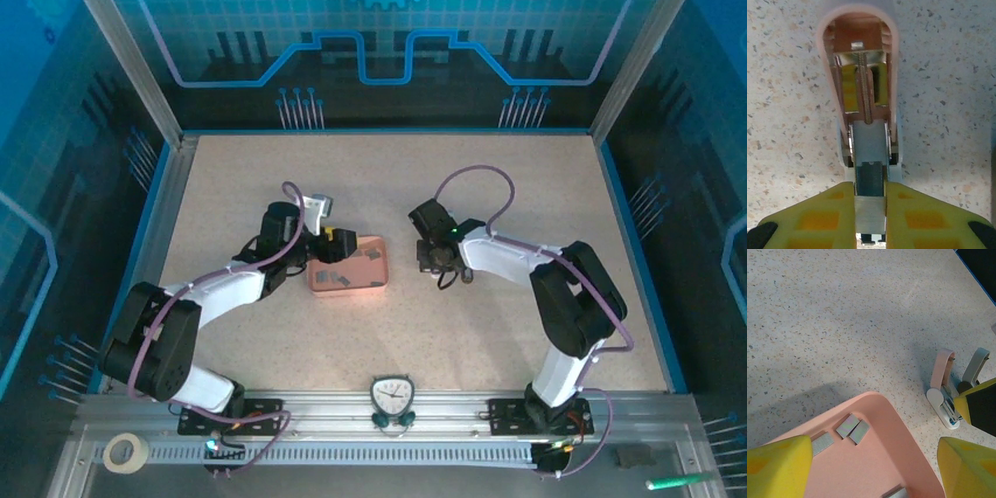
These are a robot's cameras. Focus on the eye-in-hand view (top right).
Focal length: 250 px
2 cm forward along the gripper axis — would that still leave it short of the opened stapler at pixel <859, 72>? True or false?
false
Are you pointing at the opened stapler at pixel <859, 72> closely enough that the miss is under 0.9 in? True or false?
false
